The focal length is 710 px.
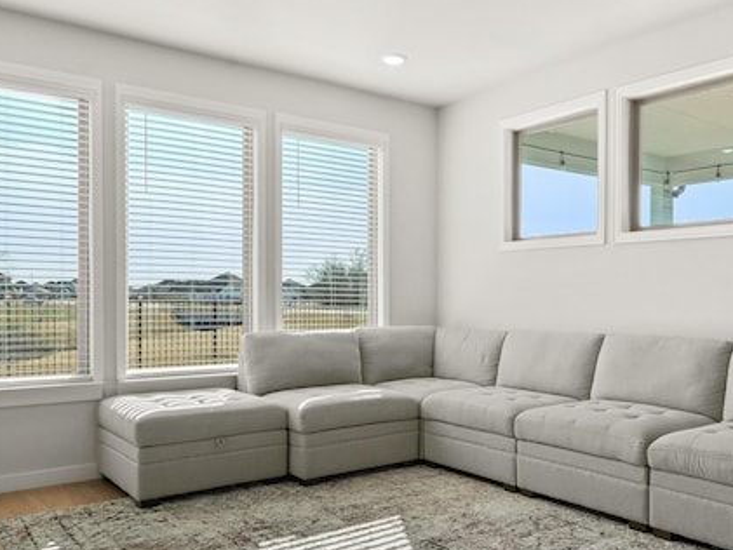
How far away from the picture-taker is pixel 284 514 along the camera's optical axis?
3.54 m

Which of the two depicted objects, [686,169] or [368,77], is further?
[368,77]

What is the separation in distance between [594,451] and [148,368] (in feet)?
9.28

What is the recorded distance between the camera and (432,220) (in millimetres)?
5983

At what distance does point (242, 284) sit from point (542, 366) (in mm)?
2136

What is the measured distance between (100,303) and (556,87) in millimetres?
3317

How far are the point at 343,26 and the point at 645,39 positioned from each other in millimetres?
1847

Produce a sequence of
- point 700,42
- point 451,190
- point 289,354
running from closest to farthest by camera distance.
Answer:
point 700,42, point 289,354, point 451,190

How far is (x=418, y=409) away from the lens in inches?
178

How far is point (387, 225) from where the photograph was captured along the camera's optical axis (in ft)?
18.8

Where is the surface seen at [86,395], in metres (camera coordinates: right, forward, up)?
(-1.66, 4.38, -0.73)

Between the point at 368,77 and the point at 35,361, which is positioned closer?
the point at 35,361

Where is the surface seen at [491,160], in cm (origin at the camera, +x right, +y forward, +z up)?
(98, 547, 89)

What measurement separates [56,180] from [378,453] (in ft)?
8.23

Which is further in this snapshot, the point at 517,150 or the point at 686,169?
the point at 517,150

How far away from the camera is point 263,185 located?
5.11 meters

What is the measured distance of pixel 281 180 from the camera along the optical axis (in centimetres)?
520

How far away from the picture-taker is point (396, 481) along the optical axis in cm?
413

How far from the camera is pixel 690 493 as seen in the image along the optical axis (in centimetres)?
288

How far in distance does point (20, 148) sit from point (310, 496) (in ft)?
8.47

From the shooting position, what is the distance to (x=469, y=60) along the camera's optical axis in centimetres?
484

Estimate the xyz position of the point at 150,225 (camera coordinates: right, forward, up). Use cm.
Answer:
(-137, 469, 31)

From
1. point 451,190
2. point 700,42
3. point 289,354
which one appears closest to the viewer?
point 700,42
